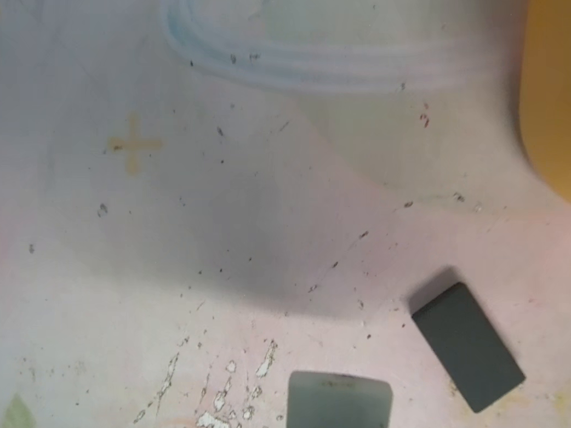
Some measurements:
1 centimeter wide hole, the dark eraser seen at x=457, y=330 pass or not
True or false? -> False.
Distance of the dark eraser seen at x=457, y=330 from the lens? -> Roughly 15.0 centimeters.
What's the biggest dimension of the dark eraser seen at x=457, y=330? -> Roughly 4.5 centimeters.
